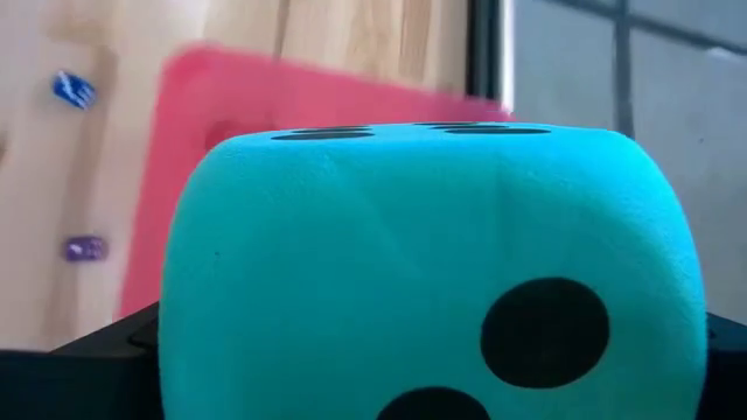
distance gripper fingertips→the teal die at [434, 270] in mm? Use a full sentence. The gap from the gripper tips to the teal die at [434, 270] is around 59 mm.
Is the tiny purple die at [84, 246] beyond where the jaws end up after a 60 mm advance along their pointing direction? yes
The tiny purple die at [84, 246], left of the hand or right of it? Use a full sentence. The side of the gripper that the tiny purple die at [84, 246] is on is the left.
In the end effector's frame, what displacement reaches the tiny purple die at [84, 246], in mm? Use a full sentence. In the end effector's own frame, reaching the tiny purple die at [84, 246] takes a move of 161 mm left, 32 mm down and 83 mm forward.
